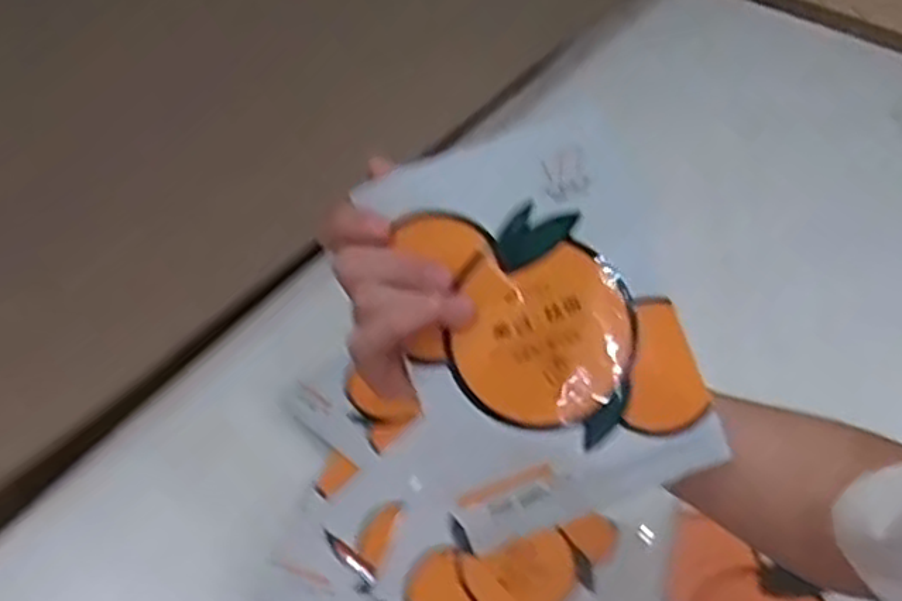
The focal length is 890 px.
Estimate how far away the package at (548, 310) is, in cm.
41.4
